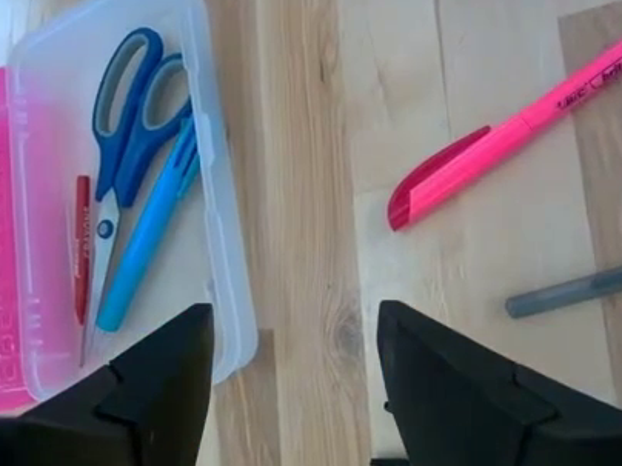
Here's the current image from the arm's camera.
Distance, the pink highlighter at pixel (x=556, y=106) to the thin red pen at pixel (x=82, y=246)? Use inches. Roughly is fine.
10
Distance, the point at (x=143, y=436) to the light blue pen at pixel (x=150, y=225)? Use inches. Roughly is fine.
8
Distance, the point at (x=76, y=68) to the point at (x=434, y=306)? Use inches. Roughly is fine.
10
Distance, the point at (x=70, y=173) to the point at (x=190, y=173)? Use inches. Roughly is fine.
4
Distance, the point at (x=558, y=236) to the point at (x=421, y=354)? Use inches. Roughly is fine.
5
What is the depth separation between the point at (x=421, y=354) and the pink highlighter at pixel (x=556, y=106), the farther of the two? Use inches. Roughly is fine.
4
